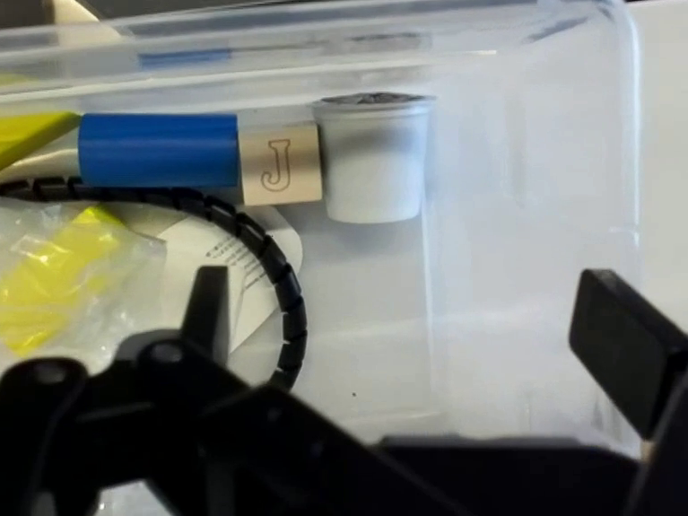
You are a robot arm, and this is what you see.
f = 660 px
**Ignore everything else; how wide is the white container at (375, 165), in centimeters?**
approximately 4.4 cm

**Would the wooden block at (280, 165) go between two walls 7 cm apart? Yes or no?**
yes

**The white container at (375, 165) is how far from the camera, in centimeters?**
approximately 27.0 cm

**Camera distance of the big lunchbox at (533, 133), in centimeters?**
approximately 29.2 cm

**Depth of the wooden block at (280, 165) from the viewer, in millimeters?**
approximately 262 mm

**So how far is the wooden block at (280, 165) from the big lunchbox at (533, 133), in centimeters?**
approximately 11.7 cm

